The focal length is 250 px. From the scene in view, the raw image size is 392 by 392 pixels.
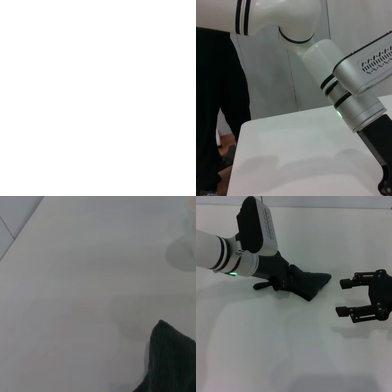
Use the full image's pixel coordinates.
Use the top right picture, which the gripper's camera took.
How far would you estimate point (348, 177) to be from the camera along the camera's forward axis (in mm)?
448

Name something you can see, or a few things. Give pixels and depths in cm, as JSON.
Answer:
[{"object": "counter", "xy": [297, 151], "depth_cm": 55.0}]

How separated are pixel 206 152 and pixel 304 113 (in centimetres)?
90.0

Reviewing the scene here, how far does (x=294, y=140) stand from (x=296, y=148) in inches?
1.37

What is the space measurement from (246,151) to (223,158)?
1.26 metres

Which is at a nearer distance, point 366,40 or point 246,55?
point 366,40

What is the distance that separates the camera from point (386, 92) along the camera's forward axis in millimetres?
1271

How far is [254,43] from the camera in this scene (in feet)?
5.84

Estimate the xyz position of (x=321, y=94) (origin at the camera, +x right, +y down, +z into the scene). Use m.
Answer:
(0.216, -0.028, 1.955)

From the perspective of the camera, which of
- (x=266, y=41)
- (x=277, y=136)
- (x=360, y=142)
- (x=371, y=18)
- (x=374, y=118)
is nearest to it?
(x=374, y=118)

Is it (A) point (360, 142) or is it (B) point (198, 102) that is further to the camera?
(B) point (198, 102)

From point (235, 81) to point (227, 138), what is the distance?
0.91 meters

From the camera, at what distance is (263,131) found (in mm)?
663

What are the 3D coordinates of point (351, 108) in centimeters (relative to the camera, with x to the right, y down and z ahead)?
(7.8, 1.5, 33.1)

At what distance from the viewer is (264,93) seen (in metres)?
1.93

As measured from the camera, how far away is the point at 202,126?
4.452 feet

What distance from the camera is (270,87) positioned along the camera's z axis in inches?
75.13

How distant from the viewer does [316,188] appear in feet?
1.43
